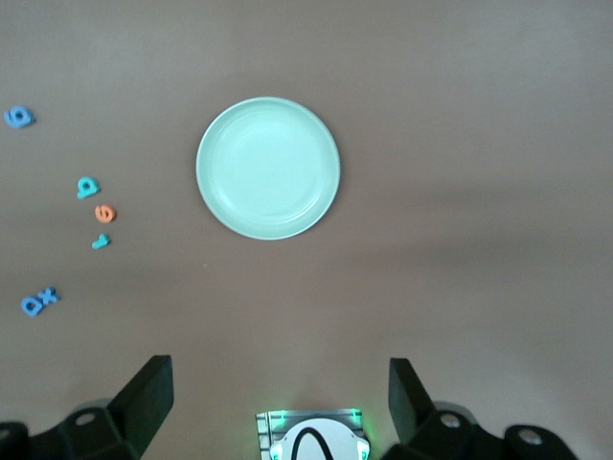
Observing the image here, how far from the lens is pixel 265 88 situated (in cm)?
50.5

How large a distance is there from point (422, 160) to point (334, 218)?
0.504 feet

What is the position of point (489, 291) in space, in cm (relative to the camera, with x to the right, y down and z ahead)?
(29.6, 9.9, 60.3)

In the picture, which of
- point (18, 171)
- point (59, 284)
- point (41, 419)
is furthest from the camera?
point (41, 419)

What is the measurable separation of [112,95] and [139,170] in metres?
0.106

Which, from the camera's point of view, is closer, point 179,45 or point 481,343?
point 179,45

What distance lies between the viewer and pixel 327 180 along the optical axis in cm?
53.0

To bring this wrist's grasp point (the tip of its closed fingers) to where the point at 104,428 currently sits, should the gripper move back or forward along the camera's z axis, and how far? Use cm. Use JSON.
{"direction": "back", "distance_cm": 6.1}

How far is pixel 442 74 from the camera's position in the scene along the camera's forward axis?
1.640 ft

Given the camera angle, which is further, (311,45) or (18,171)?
(18,171)

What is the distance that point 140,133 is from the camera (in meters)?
0.524

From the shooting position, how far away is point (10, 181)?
545 mm

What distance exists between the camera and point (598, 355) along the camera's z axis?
25.28 inches

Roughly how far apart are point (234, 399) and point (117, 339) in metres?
0.230

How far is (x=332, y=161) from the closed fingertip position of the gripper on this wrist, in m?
0.389

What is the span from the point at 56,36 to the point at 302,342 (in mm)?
569

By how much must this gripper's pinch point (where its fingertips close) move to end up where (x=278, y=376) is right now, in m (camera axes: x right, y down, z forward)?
(-0.044, 0.196, 0.491)

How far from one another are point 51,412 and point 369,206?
690 millimetres

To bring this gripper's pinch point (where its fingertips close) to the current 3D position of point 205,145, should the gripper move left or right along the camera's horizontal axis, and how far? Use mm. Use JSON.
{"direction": "left", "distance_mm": 131}

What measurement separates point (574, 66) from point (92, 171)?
27.24 inches

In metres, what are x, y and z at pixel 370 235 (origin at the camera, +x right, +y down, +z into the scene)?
(0.094, 0.006, 0.571)

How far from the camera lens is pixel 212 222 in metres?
0.566

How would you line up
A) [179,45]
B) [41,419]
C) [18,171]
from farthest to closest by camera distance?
[41,419] → [18,171] → [179,45]

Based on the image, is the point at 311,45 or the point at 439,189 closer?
the point at 311,45

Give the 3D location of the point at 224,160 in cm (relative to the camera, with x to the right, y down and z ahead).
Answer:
(-12.0, -10.1, 52.8)

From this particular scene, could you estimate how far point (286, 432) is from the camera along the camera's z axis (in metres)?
0.689

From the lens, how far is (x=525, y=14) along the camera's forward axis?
0.478m
